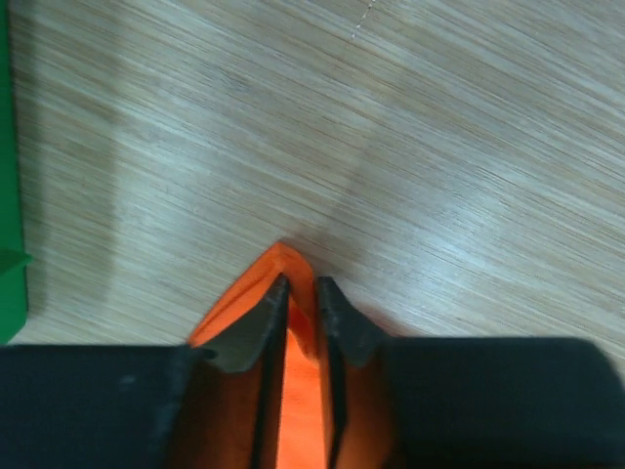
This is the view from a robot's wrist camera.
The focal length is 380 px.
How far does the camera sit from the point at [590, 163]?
approximately 12.5cm
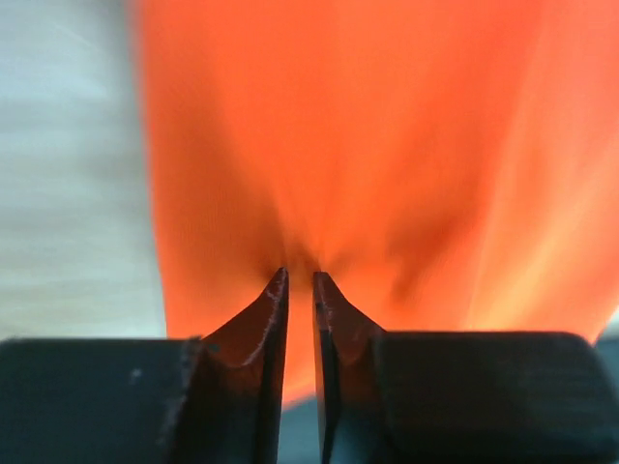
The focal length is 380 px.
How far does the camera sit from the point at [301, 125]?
approximately 12.5cm
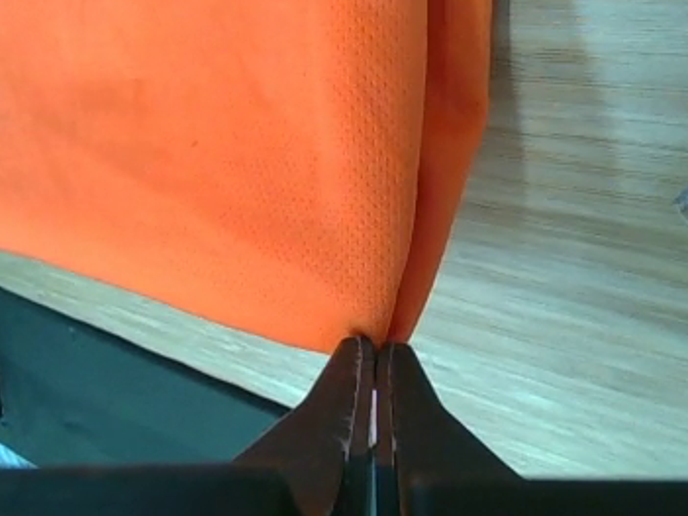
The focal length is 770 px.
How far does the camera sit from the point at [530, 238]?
approximately 16.7cm
